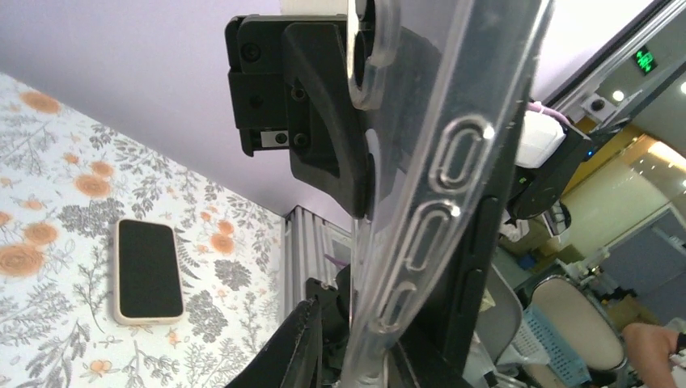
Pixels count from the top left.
By what amount is the spot at pixel column 189, row 107 deeper than the case at column 437, row 185?
About 594 millimeters further away.
What depth would a depth sensor at the camera report for the spot at pixel column 401, row 360?
Somewhere near 62 millimeters.
So which is further, the spot at pixel column 457, row 364 or the spot at pixel column 623, row 372?
The spot at pixel column 623, row 372 sits farther back.
Which of the two, the spot at pixel column 255, row 126 or the spot at pixel column 97, row 232, is further from the camera?
The spot at pixel column 97, row 232, it's more distant.
